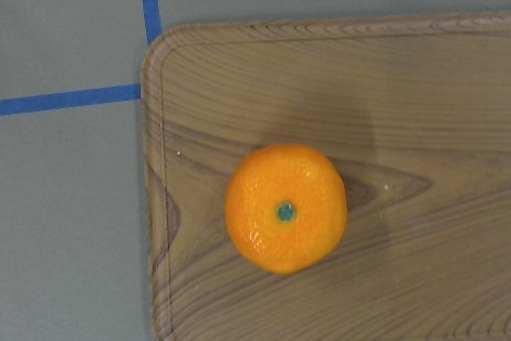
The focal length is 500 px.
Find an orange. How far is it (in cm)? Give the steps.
Position in the image: (286, 204)
Endpoints: (286, 144), (286, 273)
Span in pixels = 273 - 144 = 129 px
Actual span: about 6.9 cm
Depth = focal length * actual span / span in pixels = 500 * 6.9 / 129 = 26.7 cm
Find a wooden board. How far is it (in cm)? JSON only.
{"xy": [459, 125], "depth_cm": 32.7}
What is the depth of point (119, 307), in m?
0.323
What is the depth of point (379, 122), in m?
0.324
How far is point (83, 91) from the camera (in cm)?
32.6
